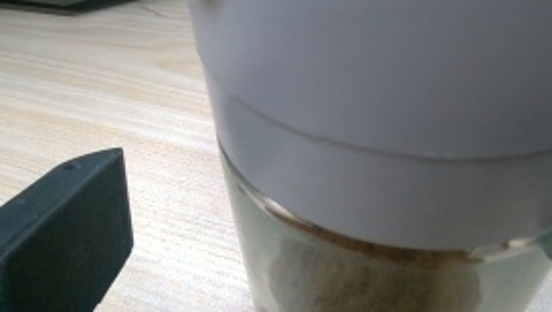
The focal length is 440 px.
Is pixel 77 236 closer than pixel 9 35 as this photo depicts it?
Yes

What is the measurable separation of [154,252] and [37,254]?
0.09m

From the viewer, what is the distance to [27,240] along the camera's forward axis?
0.211 feet

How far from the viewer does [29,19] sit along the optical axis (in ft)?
1.01

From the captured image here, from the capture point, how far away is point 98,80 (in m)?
0.24

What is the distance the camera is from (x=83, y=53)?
0.871ft

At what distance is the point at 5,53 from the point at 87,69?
6.5cm

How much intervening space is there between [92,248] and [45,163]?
0.13 metres

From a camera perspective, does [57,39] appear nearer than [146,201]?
No

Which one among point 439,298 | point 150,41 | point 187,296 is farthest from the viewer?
point 150,41

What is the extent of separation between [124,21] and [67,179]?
9.68 inches

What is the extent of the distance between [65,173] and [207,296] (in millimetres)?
77

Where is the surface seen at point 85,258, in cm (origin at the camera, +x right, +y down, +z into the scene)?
(-3.3, 1.8, 7.9)

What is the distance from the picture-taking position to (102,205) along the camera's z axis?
8.2 cm

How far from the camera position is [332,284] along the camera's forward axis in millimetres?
64

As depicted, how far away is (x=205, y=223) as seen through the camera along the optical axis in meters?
0.16

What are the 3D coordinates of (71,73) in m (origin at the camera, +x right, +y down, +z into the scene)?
(-0.114, -0.046, 0.249)

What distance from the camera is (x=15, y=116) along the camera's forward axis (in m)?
0.22

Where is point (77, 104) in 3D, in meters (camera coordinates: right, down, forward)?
(-0.100, -0.026, 0.226)

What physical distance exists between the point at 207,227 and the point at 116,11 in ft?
0.70

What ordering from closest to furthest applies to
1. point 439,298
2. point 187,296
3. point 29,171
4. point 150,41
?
point 439,298, point 187,296, point 29,171, point 150,41

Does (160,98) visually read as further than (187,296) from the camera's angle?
Yes

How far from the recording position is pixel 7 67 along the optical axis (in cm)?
26.0
